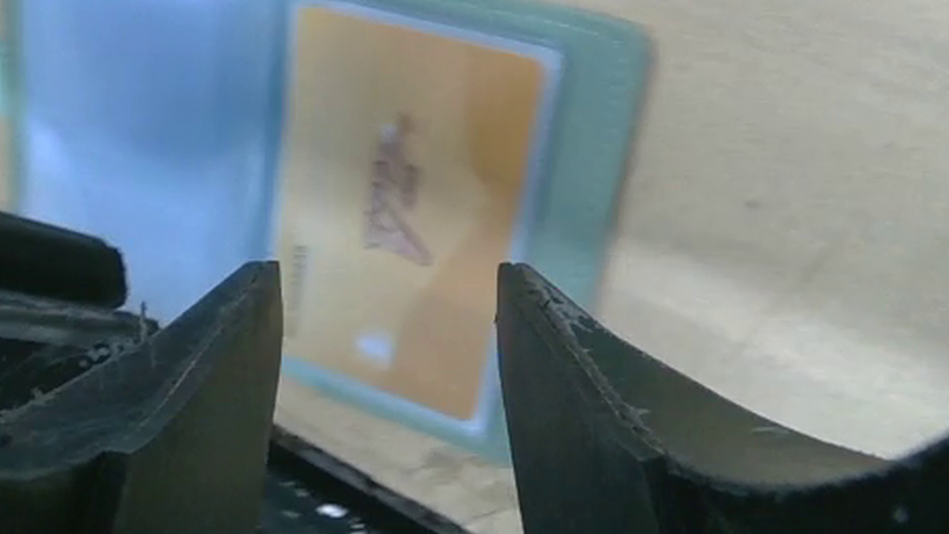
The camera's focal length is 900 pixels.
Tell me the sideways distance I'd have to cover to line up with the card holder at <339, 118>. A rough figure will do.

left 0.01 m

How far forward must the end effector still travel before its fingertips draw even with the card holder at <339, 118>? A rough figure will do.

0.06 m

